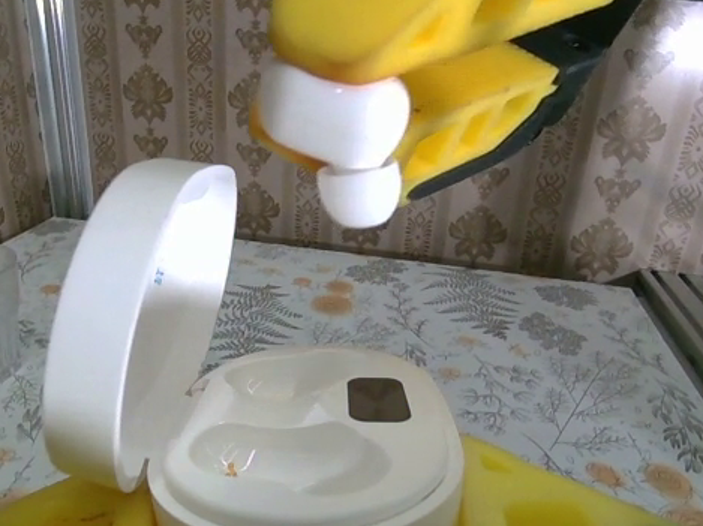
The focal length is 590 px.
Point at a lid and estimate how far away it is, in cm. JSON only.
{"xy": [141, 292], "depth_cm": 5.6}
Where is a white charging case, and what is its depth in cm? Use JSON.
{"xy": [305, 477], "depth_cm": 6.4}
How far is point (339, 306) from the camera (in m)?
0.566
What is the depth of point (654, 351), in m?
0.510
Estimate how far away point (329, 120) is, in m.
0.076
